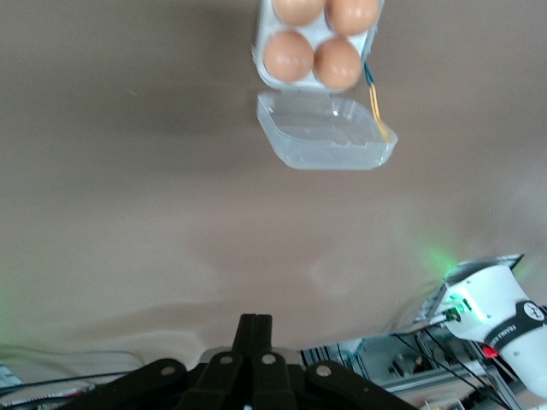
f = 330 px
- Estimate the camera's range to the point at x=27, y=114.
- ~29.7 cm
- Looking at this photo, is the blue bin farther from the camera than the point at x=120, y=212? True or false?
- Not visible
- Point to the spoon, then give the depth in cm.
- Not in the image
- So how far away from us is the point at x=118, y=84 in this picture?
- ~30.1 cm
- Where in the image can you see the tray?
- x=258, y=59
